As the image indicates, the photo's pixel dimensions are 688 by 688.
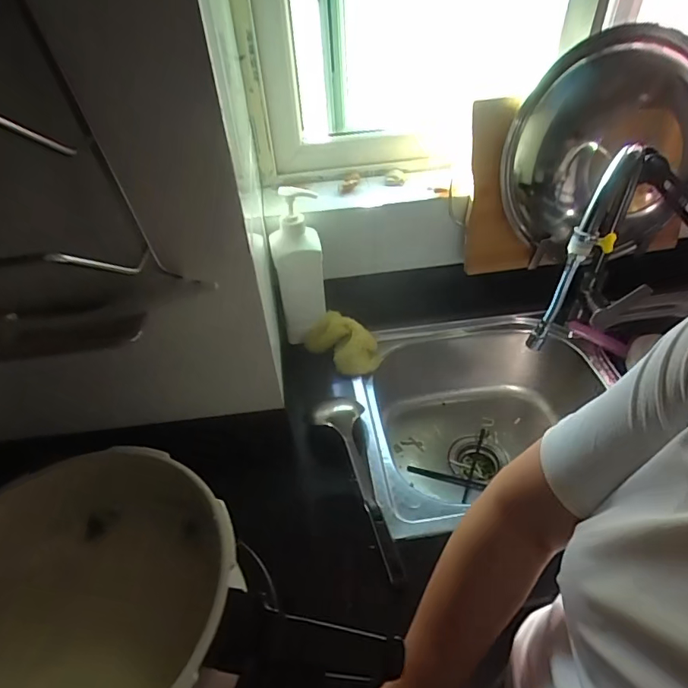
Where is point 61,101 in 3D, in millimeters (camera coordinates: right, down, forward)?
(-210, -180, 361)

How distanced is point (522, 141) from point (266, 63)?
404 mm

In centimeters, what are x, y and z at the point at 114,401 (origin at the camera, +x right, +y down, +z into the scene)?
(-29.3, 7.3, 61.8)

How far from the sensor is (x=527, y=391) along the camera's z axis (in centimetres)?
99.6

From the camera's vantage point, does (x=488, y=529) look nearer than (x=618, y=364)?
Yes

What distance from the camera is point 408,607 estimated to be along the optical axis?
22.65 inches

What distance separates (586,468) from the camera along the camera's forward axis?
330mm

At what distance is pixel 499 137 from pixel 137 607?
0.732 meters

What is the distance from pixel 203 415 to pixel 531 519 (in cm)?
45.0

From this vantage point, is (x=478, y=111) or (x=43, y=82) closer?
(x=43, y=82)

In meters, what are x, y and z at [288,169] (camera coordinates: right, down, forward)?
(-0.101, -0.315, 0.876)

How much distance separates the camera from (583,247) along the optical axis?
61.1 cm

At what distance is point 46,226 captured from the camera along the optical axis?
0.453 m

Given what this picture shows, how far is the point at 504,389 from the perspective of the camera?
1000 millimetres

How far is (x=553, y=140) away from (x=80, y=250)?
27.38 inches

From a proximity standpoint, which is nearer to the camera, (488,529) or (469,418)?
(488,529)

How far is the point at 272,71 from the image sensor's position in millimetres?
731

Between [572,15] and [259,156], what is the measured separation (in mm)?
499

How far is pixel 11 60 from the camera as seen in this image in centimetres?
34.8

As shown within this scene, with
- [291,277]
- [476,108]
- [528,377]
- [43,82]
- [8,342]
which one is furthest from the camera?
[528,377]

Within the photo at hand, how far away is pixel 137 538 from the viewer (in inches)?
19.12

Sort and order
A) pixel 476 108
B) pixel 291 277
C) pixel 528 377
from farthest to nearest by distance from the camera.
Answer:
pixel 528 377 > pixel 291 277 > pixel 476 108

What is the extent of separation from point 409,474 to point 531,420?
0.958ft
